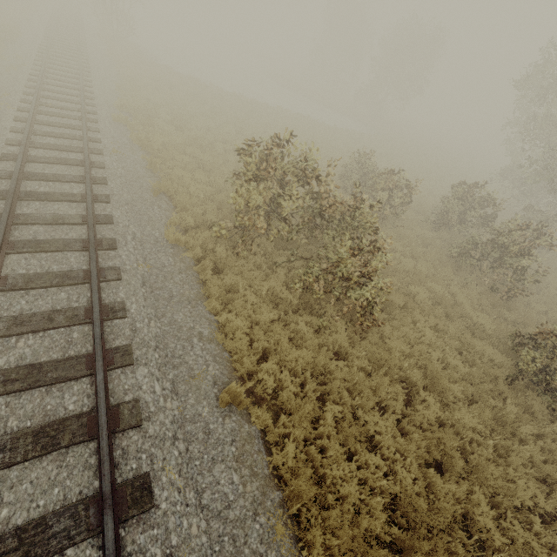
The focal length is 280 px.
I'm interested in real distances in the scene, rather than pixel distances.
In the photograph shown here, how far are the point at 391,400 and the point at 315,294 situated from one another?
3349 mm

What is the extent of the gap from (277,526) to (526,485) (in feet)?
18.2

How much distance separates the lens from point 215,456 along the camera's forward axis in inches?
167

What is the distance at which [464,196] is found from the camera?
13891 millimetres

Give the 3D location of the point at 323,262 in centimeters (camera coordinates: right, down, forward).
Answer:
(116, -42, 722)

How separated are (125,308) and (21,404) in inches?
79.6

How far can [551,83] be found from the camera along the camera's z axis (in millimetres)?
17031

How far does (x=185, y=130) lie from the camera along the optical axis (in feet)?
47.6

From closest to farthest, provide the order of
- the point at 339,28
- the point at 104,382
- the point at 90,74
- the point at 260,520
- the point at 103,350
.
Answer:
the point at 260,520 < the point at 104,382 < the point at 103,350 < the point at 90,74 < the point at 339,28

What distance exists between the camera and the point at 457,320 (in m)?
9.23

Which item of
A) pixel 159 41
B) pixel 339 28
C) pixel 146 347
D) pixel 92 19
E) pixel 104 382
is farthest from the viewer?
pixel 339 28

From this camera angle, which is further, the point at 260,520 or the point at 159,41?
the point at 159,41

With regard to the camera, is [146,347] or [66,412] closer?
[66,412]

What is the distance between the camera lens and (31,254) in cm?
576

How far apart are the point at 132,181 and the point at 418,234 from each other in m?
12.5

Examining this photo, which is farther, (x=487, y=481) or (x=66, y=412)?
(x=487, y=481)

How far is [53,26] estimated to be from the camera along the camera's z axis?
2092 centimetres

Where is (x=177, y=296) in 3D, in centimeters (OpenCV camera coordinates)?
(-227, 40, 628)

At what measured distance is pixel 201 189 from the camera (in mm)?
10391
